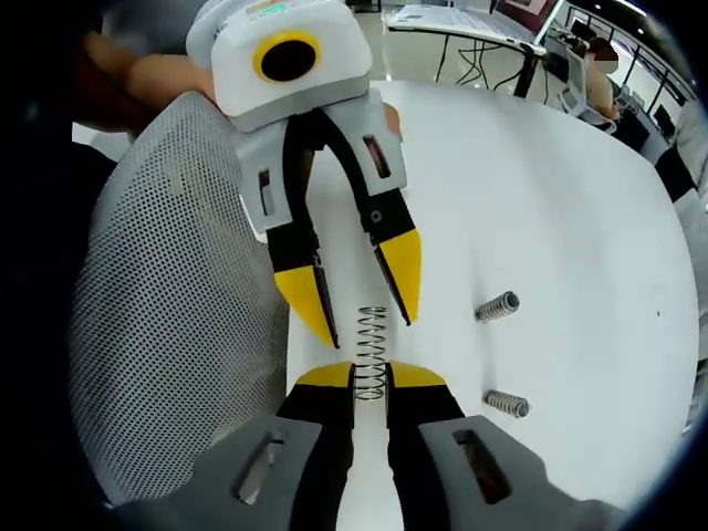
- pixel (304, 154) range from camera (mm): 129
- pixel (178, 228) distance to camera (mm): 132
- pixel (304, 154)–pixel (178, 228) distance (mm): 109
